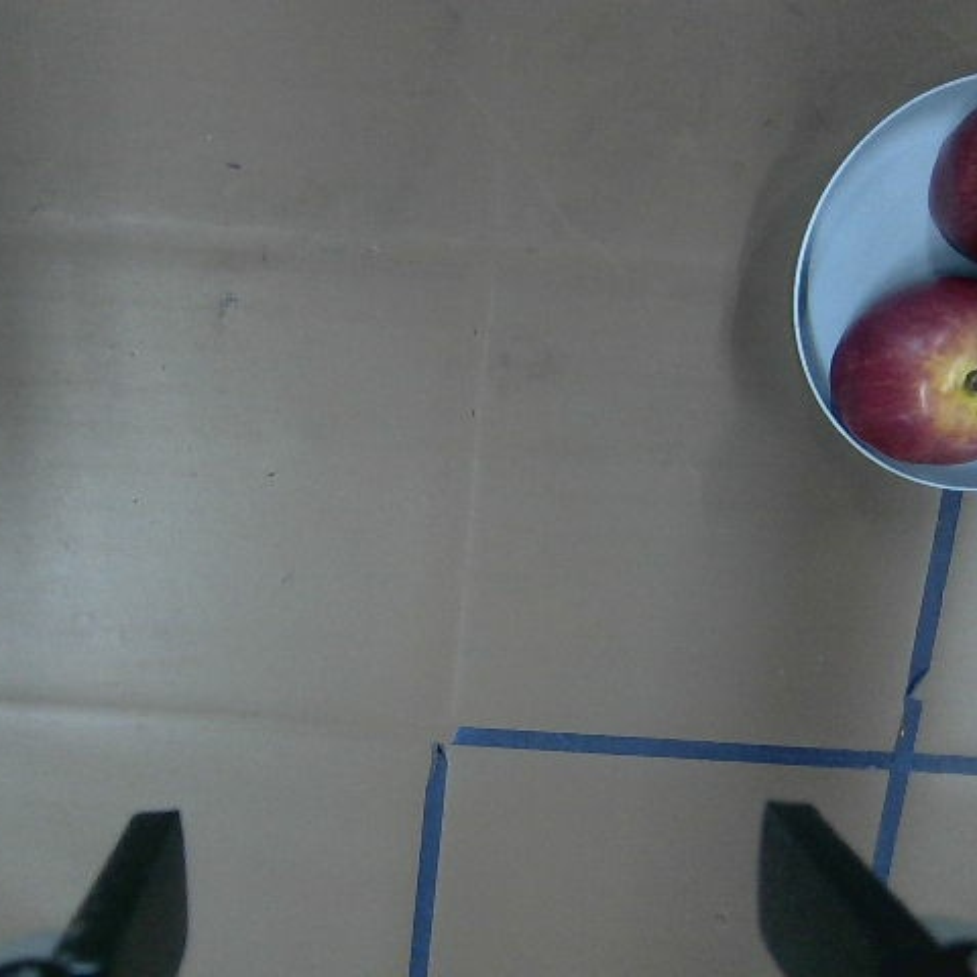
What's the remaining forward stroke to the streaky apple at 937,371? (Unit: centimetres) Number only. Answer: 22.8
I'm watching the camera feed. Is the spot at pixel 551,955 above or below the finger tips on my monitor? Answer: below
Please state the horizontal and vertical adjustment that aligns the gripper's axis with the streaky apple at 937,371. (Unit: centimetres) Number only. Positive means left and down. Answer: (-20.2, -8.3)
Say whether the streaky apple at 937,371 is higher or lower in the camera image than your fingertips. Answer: higher
